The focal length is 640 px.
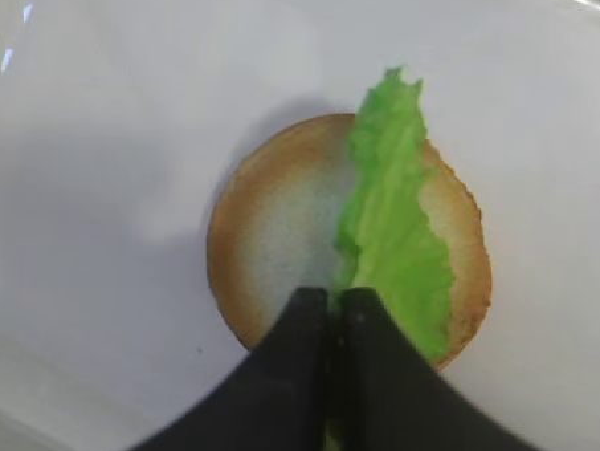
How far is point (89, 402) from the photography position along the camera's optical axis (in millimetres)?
262

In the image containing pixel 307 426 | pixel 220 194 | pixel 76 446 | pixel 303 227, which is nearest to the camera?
pixel 307 426

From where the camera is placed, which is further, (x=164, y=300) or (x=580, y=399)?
(x=164, y=300)

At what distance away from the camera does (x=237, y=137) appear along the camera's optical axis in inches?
9.37

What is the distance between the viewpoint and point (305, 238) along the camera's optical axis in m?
0.218

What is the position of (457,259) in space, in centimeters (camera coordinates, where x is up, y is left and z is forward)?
(-1.1, -5.1, 20.6)

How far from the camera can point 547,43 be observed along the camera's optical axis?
211mm

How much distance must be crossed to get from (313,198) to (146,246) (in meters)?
0.073

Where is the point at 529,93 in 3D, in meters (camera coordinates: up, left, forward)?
(0.045, -0.078, 0.214)

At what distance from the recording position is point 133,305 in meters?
0.254

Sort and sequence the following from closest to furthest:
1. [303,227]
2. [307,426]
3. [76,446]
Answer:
[307,426], [303,227], [76,446]

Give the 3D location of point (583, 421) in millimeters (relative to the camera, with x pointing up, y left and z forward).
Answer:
(-67, -97, 221)

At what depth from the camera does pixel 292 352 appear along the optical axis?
0.093m

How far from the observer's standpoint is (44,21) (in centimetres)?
25.0

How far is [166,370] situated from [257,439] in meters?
0.194

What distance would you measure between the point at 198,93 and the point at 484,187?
0.109m

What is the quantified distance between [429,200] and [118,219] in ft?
0.394

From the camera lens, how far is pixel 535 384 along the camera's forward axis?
22.3 cm

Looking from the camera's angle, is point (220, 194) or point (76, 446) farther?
point (76, 446)

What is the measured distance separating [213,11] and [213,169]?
57 mm

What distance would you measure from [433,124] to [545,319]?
7.7cm

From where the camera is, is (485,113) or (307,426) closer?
(307,426)

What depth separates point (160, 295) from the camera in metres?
0.251
